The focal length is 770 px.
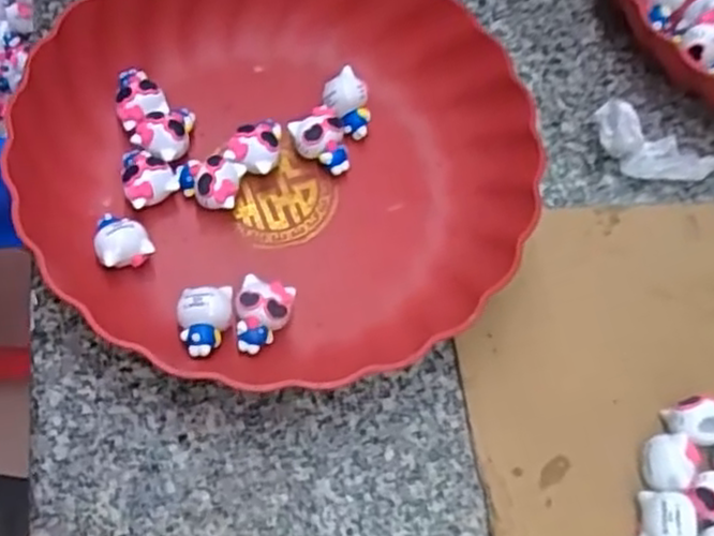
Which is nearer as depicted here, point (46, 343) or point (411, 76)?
point (46, 343)

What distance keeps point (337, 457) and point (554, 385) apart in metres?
0.11

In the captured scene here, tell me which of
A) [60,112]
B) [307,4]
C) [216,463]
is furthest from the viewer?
[307,4]

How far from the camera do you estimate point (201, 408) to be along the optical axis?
0.35 meters

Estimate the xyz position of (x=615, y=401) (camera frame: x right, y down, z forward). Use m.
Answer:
(0.120, 0.064, 0.379)

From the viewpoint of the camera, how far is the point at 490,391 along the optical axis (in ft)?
1.22

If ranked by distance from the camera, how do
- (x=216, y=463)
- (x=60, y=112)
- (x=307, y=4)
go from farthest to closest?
(x=307, y=4), (x=60, y=112), (x=216, y=463)

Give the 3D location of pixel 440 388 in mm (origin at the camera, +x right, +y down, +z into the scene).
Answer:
(38, 58, 372)

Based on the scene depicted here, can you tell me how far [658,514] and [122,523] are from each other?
0.747 ft

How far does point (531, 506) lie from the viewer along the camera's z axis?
34.7 cm

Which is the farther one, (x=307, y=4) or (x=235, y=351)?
(x=307, y=4)

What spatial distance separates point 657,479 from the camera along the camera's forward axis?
350mm

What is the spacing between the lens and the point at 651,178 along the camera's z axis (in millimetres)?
438

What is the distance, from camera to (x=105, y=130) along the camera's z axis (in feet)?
1.31

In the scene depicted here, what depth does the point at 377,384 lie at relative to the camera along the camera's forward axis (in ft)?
1.21

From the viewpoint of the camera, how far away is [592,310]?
0.40 metres

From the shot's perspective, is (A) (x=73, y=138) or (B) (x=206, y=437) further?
(A) (x=73, y=138)

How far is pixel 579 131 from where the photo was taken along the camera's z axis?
1.490ft

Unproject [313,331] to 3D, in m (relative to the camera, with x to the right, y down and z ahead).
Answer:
(-0.021, 0.031, 0.366)

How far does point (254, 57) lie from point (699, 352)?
0.28 metres

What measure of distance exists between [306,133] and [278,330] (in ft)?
0.34

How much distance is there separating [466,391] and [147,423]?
0.15m

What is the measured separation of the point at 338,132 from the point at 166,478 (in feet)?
0.64
